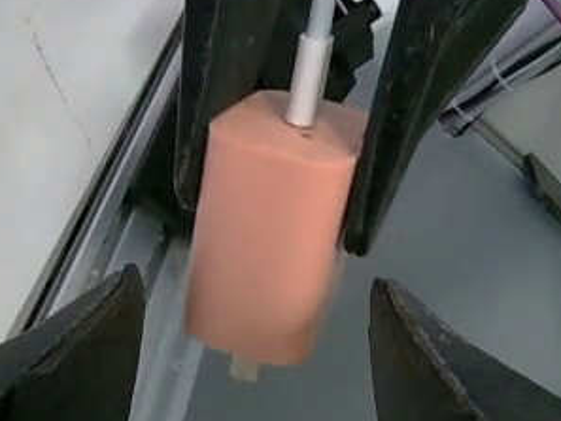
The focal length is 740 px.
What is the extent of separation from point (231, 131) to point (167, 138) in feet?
1.20

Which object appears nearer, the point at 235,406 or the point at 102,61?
the point at 235,406

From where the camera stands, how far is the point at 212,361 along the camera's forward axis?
0.43 meters

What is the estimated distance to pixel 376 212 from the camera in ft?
0.42

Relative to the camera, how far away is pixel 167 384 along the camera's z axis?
15.68 inches

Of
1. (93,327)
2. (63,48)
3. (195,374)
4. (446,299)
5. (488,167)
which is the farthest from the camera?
(488,167)

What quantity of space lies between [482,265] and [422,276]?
0.11m

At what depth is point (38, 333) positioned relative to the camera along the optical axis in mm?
108

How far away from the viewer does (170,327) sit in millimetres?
419

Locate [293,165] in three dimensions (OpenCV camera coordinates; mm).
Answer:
(2, -7, 120)

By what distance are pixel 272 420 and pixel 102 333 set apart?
0.33 meters

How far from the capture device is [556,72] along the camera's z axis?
874mm

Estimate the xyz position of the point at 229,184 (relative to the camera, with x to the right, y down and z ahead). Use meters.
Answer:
(-0.008, -0.004, 0.124)

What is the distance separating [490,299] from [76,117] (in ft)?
1.35

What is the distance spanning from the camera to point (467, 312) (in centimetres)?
63.6

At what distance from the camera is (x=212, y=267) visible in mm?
131

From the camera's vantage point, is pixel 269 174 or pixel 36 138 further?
pixel 36 138

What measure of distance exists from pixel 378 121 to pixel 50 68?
1.247 ft

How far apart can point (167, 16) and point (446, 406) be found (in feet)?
1.72

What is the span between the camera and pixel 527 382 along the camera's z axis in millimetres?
93

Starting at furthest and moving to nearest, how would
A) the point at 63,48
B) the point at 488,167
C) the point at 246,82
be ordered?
1. the point at 488,167
2. the point at 63,48
3. the point at 246,82

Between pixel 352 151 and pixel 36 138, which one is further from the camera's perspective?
pixel 36 138

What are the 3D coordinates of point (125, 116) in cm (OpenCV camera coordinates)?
(-10.1, -6.2, 48.2)
